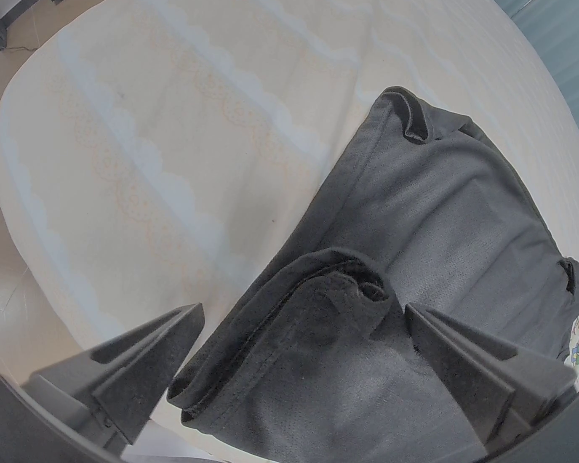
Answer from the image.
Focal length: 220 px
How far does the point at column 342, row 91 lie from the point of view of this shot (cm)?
Roughly 13.4 centimetres from the viewpoint.

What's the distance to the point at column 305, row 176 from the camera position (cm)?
Roughly 12.3 centimetres.

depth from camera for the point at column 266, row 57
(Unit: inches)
The camera is 4.9 inches from the point at column 266, row 57.

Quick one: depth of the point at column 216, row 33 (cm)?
I'd estimate 11.6 centimetres.

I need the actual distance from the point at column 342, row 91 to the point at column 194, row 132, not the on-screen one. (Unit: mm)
That's roughly 105 millimetres.

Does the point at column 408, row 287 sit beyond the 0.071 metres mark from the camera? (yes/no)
yes

